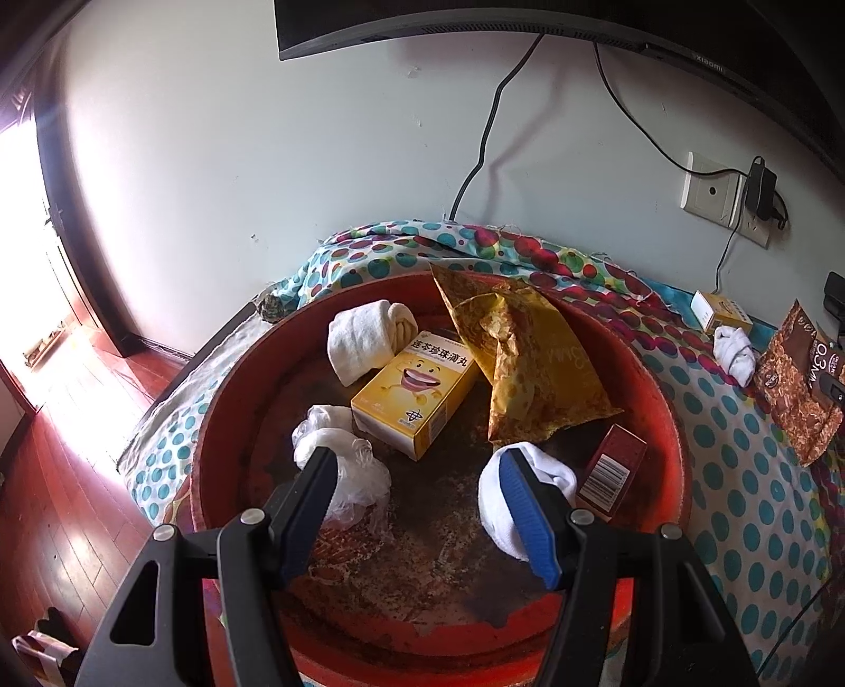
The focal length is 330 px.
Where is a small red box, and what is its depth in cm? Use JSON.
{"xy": [612, 470], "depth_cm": 15.4}
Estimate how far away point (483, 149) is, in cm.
34.3
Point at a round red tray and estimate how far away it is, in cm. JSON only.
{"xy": [670, 421], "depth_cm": 16.5}
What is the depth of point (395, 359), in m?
0.229
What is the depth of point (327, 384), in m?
0.257
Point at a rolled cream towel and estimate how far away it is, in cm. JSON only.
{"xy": [364, 337], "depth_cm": 23.5}
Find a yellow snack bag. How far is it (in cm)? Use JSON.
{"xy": [539, 370], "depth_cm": 19.9}
